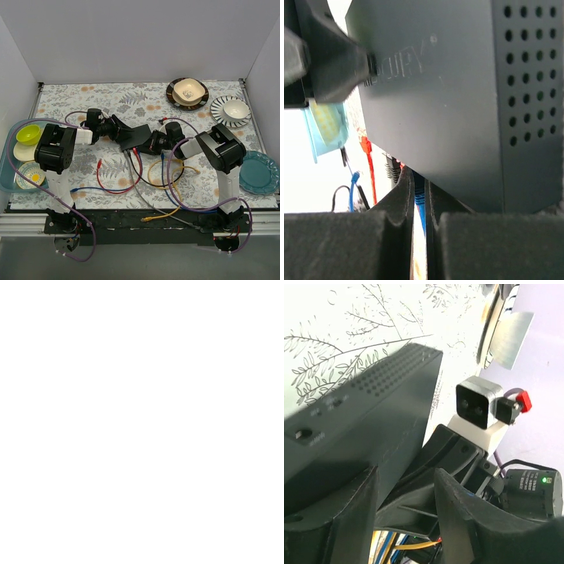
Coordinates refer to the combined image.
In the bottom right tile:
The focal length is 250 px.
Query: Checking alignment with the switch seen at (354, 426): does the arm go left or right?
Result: Left.
